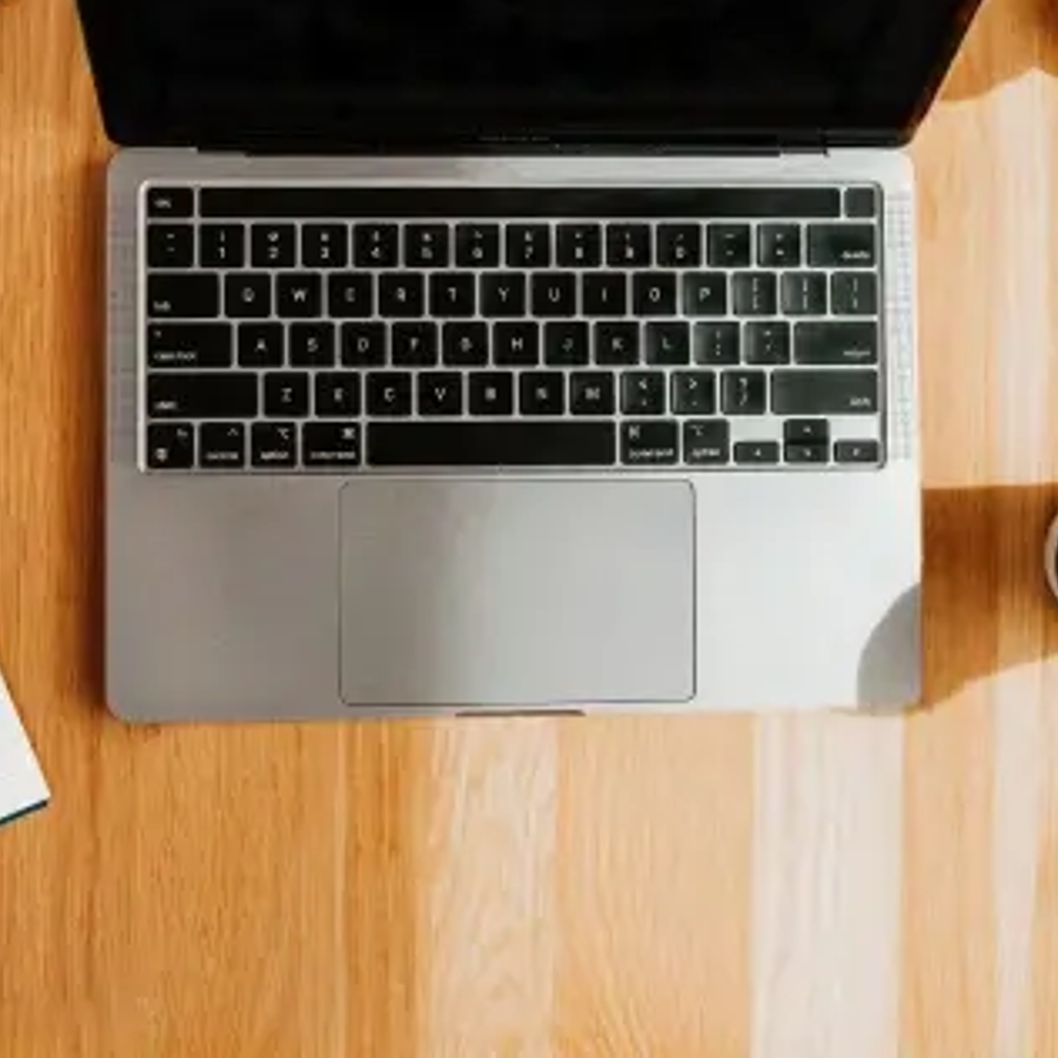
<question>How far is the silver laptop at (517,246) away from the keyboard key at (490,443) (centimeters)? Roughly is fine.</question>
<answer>7</answer>
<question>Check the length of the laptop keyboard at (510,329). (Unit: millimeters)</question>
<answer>265</answer>
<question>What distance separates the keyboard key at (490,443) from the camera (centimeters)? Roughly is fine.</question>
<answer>90</answer>
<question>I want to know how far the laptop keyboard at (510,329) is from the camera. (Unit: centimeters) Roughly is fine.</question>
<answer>90</answer>
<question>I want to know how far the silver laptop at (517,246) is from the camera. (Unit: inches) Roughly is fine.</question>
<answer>35</answer>
